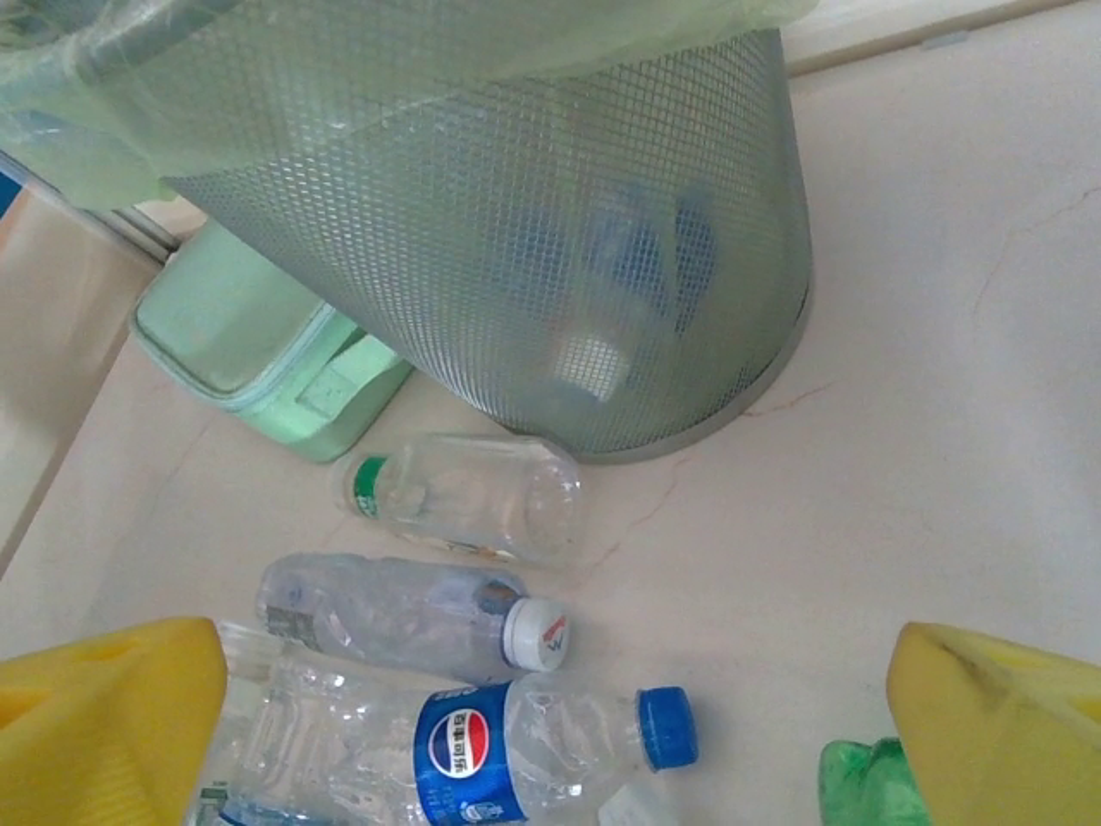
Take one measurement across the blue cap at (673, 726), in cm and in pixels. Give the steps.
Physical size ≈ 2.2 cm
Endpoints: (640, 732), (693, 723)
Size in the image = √((693 − 640)² + (732 − 723)²) = 54 px
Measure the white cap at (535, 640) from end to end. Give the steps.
Physical size ≈ 3.2 cm
Endpoints: (532, 670), (541, 598)
Size in the image = √((541 − 532)² + (670 − 598)²) = 73 px
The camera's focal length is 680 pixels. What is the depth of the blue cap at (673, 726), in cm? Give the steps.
Depth = focal length × physical size / size in the image = 680 × 2.2 / 54 = 27.7 cm
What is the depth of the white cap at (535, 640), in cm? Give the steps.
Depth = focal length × physical size / size in the image = 680 × 3.2 / 73 = 29.8 cm
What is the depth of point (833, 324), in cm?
34.7
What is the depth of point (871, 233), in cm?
36.1
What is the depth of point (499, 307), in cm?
23.9
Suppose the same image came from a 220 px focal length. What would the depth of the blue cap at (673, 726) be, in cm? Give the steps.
Depth = focal length × physical size / size in the image = 220 × 2.2 / 54 = 9.0 cm
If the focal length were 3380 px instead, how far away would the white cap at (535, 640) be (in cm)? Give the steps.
Depth = focal length × physical size / size in the image = 3380 × 3.2 / 73 = 148.2 cm
